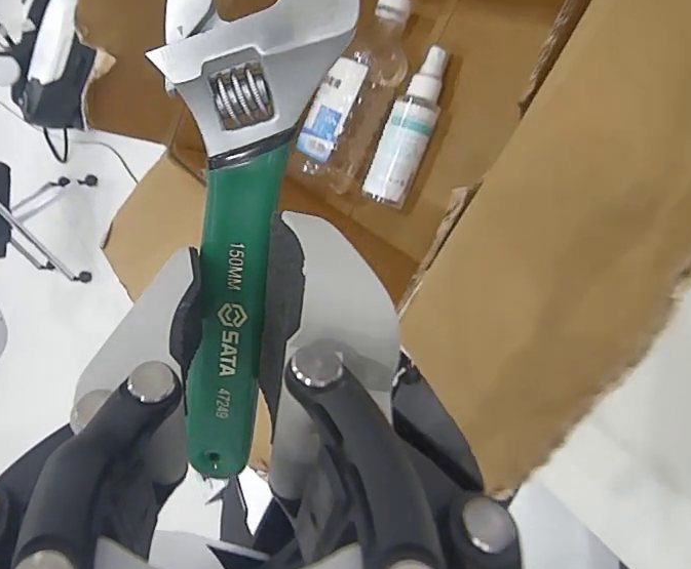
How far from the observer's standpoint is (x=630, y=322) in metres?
0.184

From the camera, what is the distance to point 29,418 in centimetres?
257.2

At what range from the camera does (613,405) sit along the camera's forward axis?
371 millimetres

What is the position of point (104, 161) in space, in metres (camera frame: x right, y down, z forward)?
(-1.217, -0.611, 2.275)

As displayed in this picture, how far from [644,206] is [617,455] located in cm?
24.0

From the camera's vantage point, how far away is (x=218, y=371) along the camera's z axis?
0.408 ft

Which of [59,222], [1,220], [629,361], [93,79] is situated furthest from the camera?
[59,222]

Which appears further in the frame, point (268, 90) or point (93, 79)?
point (93, 79)

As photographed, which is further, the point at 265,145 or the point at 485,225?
the point at 485,225

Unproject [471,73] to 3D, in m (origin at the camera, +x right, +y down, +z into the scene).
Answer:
(0.104, -0.177, 0.431)

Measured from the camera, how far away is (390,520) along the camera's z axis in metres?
0.069

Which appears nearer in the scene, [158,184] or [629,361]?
[629,361]

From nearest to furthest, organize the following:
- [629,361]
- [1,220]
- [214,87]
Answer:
[214,87] < [629,361] < [1,220]

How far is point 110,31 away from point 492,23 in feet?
1.027

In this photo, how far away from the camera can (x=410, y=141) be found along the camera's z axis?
439 millimetres

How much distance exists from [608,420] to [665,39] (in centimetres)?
26.1

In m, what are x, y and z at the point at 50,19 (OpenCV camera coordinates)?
(-1.271, -1.153, 1.865)

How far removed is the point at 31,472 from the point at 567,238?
0.200 m

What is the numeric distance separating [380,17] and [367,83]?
5.8cm

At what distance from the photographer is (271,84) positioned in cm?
10.5

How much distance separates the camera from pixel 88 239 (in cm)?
229.7

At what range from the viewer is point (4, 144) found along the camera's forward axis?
2.953 metres

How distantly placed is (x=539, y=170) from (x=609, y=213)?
0.038m
